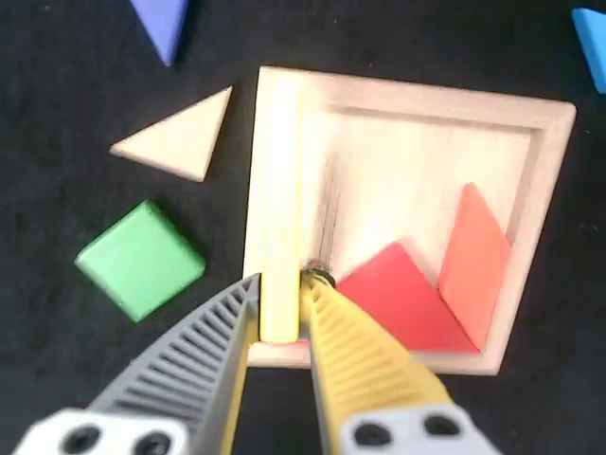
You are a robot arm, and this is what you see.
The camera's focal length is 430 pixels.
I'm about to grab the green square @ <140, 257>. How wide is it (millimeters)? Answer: 37 millimeters
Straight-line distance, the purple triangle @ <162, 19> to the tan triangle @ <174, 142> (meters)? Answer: 0.042 meters
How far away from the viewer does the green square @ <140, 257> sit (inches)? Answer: 6.8 inches
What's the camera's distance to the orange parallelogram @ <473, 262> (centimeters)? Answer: 18.2 centimeters
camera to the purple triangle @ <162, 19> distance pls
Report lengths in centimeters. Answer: 14.9 centimeters
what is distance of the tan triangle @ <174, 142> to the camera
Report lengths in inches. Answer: 6.3 inches
